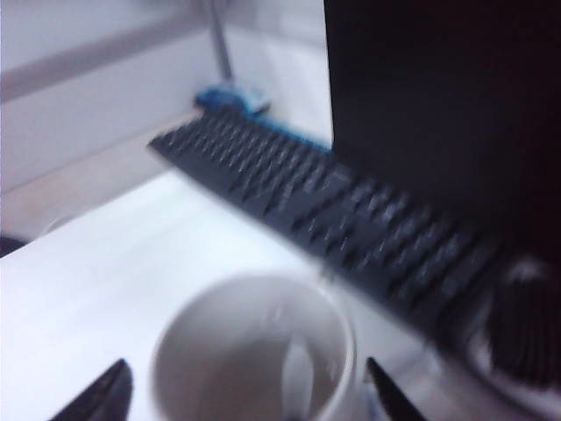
The z-distance from the camera to the surface at (153, 167) is 0.601 m.
The surface at (376, 144) lies at a distance from the surface at (314, 201) of about 0.111 m.
The camera sees the surface at (314, 201) at a depth of 0.381 m.
The straight-line distance between the surface at (153, 167) and the surface at (205, 343) is 0.466 m.
The surface at (162, 71) has a depth from the camera of 0.695 m.
The picture puts the surface at (131, 258) at a depth of 0.393 m.
